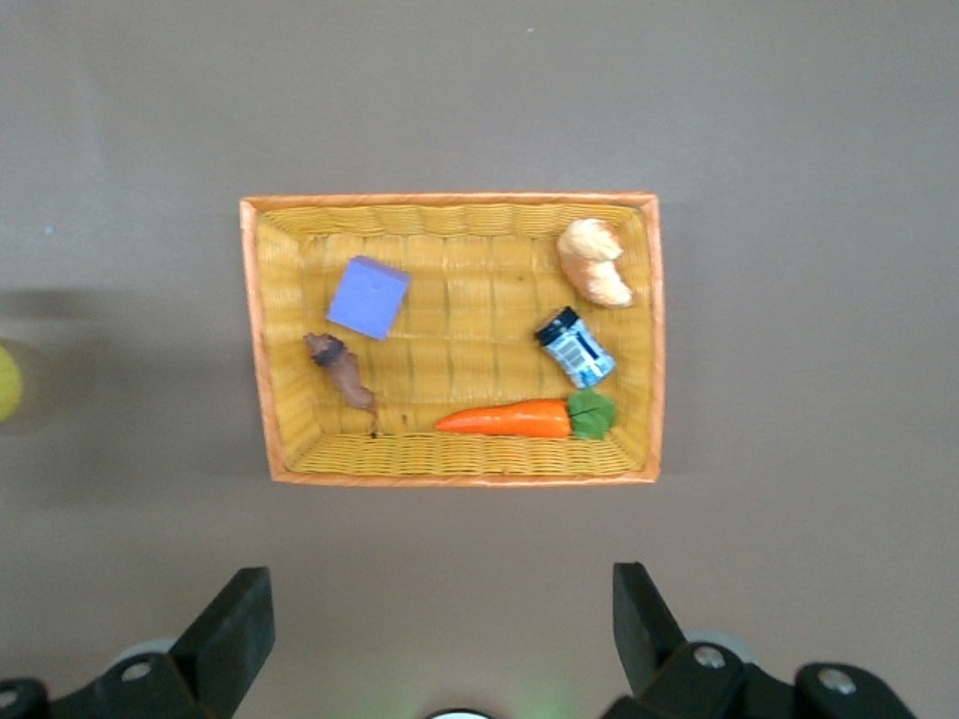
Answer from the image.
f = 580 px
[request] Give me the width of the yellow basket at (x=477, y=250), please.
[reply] 0.393 m
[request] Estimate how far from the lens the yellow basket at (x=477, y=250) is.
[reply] 0.605 m
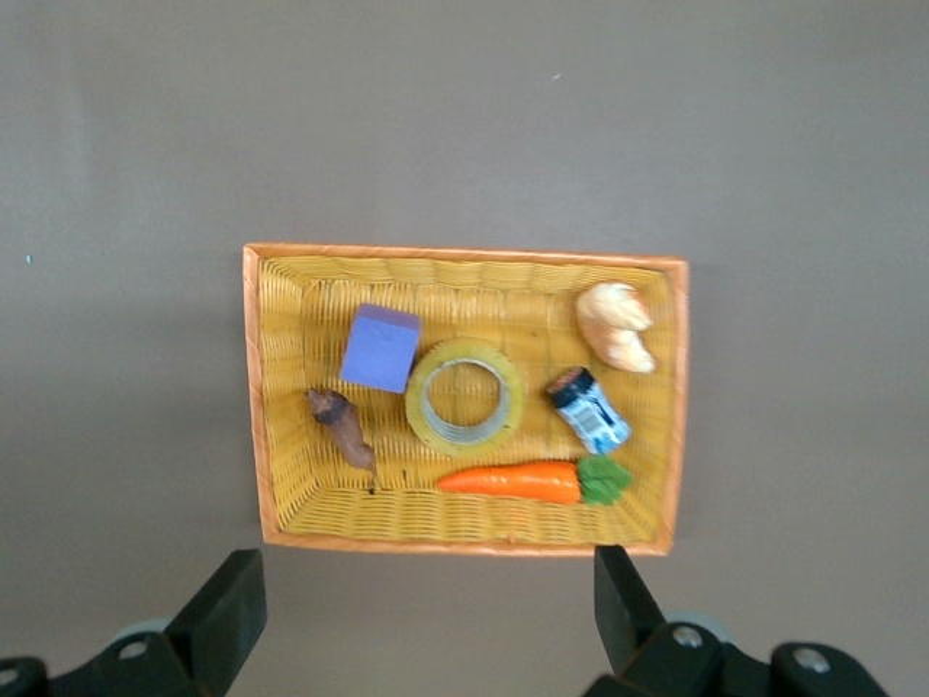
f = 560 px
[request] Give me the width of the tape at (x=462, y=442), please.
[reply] 0.110 m
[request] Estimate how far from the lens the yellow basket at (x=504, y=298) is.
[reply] 0.558 m
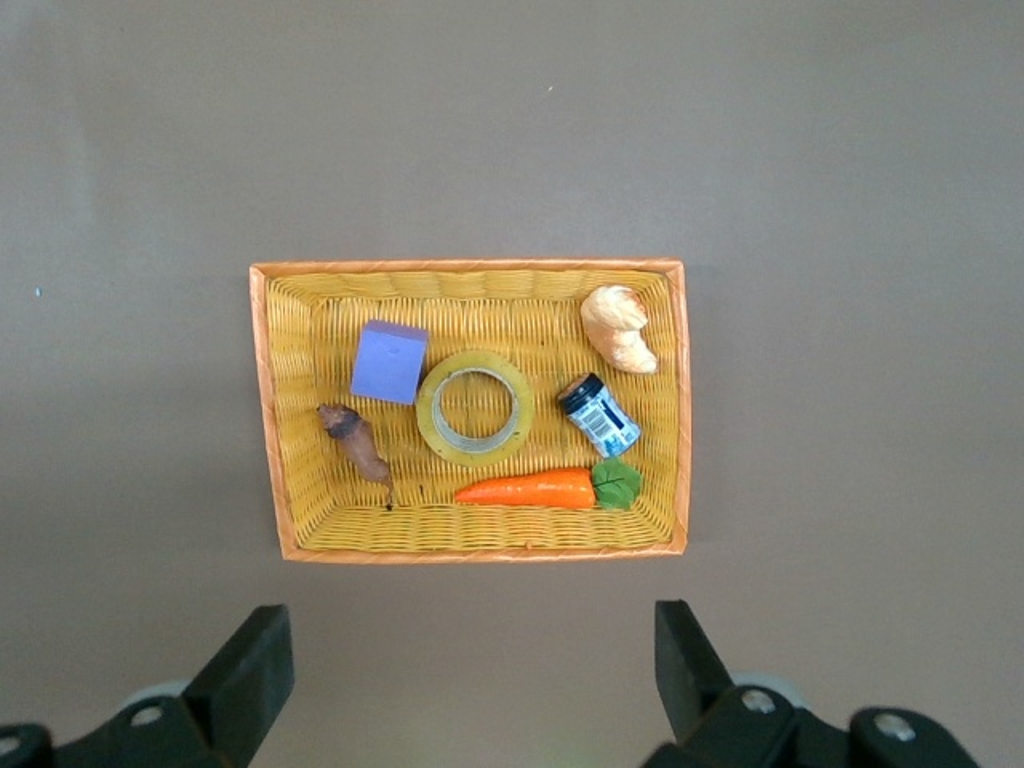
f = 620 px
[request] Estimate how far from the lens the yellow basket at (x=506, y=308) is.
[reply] 0.622 m
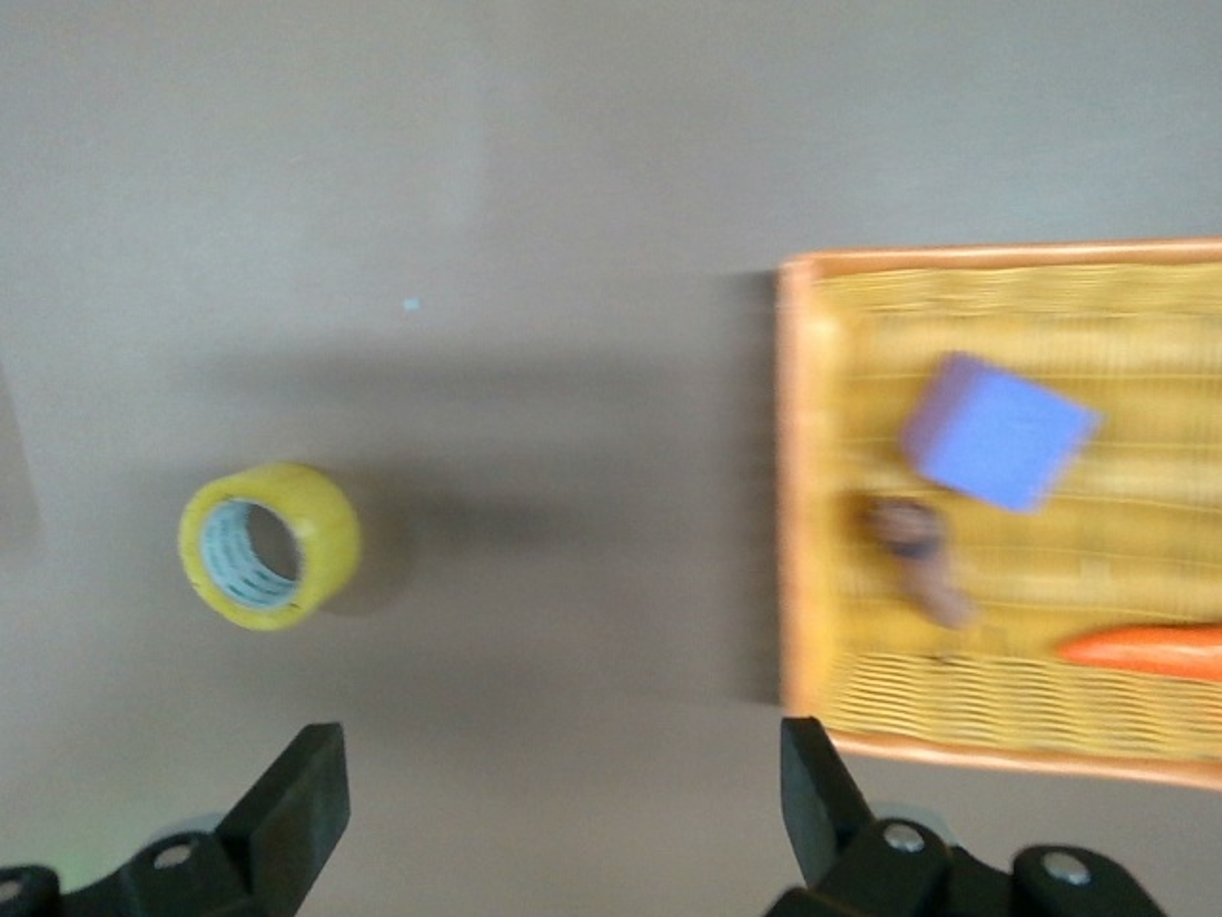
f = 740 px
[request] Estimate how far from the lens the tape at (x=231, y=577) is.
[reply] 0.528 m
